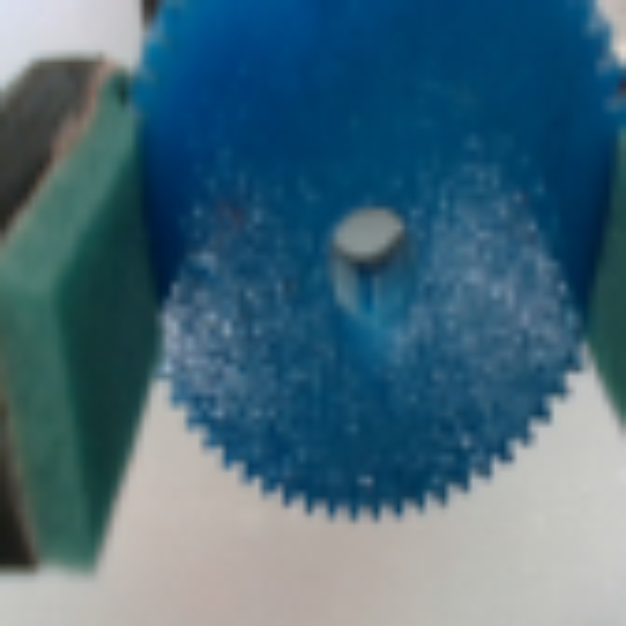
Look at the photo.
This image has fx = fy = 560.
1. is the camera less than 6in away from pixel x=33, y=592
no
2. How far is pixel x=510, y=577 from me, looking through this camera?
271mm
